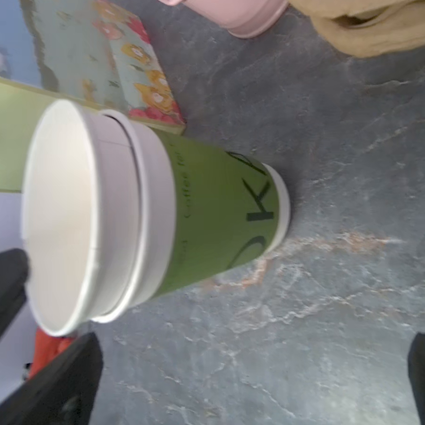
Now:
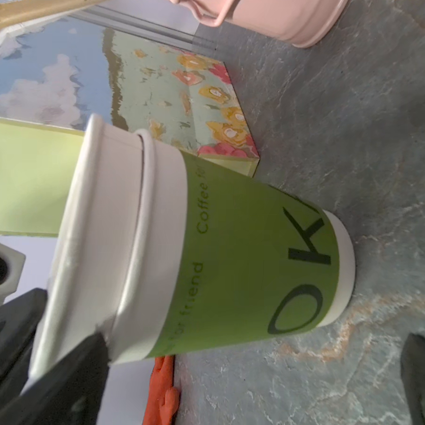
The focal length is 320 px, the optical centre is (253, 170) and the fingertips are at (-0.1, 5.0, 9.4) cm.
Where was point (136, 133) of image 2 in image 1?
[115, 123]
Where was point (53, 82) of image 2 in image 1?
out of view
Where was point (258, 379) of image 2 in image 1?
[178, 311]
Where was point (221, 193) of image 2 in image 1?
[198, 177]
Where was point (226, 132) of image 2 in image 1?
[154, 96]
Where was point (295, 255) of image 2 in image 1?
[251, 217]
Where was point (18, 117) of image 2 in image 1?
out of view
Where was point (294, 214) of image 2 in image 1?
[250, 182]
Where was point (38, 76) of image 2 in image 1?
out of view
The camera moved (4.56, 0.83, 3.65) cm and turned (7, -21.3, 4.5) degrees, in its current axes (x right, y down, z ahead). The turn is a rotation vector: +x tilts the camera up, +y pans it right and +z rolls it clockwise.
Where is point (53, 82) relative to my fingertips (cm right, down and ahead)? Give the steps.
Match in image 1: out of view, so can't triangulate
Estimated depth ≈ 25.5 cm
Right of the camera ≈ -16.0 cm
Down from the camera ≈ -6.6 cm
From the fingertips = (right, down, depth) − fingertips = (-16.0, -6.6, 25.5) − (-0.1, 5.0, 9.4) = (-15.9, -11.6, 16.1) cm
Would the fingertips close on that exact spot? no
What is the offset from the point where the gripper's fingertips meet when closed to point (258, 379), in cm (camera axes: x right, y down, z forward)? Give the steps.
Match in image 1: (178, 311)
Lens distortion: small
With the camera's turn undone = (178, 311) rotated by (-7, 21.3, -4.5) degrees = (311, 360)
Disparity in x = 311 − 258 = 53 px
Pixels from centre = 311 − 253 = 58 px
Depth = (focal length × move right − pixels from centre × move ahead) / disparity = (320 × 4.56 − 58 × 3.65) / 53 = (1459.2 − 211.7) / 53 = 1247.5 / 53 = 23.5 cm
Right of the camera ≈ 0.3 cm
Down from the camera ≈ 14.4 cm
From the fingertips = (right, down, depth) − fingertips = (0.3, 14.4, 23.5) − (-0.1, 5.0, 9.4) = (0.4, 9.4, 14.1) cm
Would the fingertips close on that exact spot? no
